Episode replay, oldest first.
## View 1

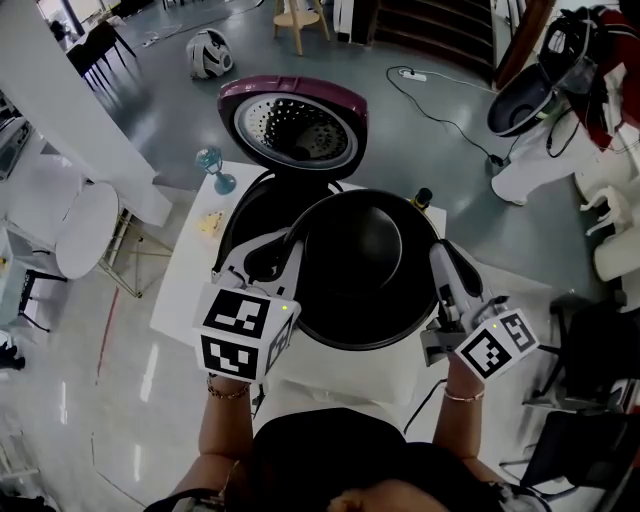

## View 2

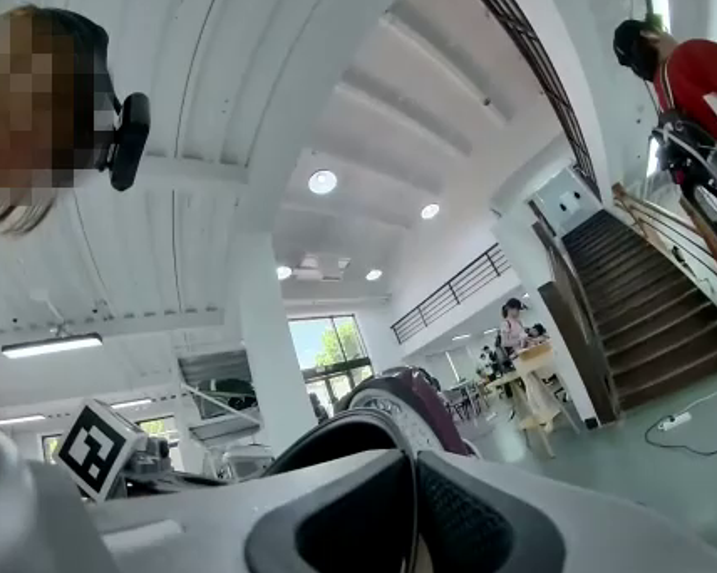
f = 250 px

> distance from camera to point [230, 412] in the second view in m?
Around 1.37 m.
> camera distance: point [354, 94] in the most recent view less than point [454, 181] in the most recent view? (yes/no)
Yes.
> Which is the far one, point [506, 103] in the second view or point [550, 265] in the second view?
Point [506, 103] in the second view.
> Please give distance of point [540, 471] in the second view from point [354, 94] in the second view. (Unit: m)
Around 5.68 m.
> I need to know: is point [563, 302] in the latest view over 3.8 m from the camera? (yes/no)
No.
